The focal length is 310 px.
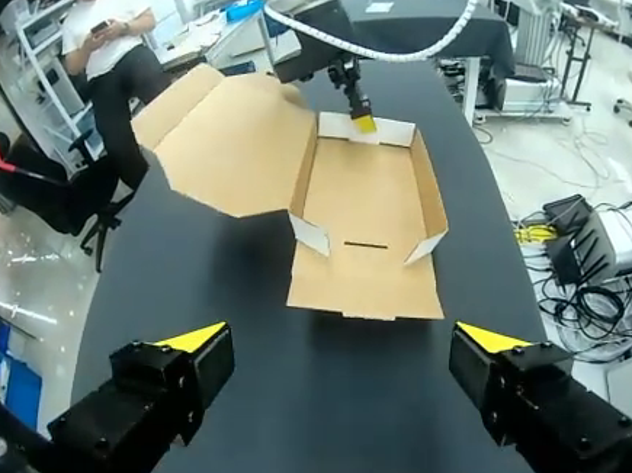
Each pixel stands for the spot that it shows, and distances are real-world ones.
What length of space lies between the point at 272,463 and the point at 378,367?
0.163 metres

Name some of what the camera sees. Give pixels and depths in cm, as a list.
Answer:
- box (363, 214): 33.7 cm

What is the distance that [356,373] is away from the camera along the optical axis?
307 millimetres

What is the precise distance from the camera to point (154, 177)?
62.0 cm

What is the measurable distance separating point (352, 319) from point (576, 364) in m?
0.955

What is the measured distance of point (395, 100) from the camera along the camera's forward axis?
576 millimetres

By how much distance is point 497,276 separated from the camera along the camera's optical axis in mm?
325

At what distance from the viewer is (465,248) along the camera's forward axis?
0.358m

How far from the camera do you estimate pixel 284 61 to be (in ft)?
1.081

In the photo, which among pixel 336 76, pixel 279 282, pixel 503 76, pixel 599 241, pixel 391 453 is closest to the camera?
pixel 391 453

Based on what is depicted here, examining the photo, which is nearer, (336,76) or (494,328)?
(494,328)

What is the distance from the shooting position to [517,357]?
0.066 meters

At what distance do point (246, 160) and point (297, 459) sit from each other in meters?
0.316

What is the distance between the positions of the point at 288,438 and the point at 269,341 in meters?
0.120

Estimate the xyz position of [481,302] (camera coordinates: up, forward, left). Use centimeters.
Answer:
(-8.0, 31.4, -19.1)

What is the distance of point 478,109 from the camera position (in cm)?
149.2

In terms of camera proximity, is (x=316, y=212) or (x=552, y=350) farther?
(x=316, y=212)

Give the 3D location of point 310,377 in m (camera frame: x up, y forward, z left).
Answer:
(-0.158, 0.315, 0.009)
